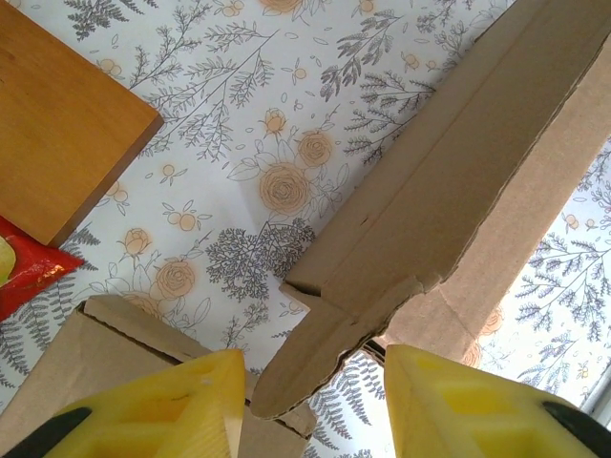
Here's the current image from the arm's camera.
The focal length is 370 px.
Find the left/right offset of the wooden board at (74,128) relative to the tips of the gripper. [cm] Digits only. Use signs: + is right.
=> -17
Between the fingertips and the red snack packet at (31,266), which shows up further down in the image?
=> the fingertips
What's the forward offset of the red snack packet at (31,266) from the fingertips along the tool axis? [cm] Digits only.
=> 14
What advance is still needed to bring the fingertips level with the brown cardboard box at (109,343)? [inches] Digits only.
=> 4
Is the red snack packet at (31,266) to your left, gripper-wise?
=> yes
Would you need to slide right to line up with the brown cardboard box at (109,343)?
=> no
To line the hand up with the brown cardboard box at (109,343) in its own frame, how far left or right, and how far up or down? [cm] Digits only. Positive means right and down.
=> [-12, 8]
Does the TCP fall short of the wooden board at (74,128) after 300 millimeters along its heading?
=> no
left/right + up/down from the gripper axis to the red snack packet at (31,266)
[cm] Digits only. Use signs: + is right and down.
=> [-18, 6]
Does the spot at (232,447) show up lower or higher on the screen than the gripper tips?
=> lower
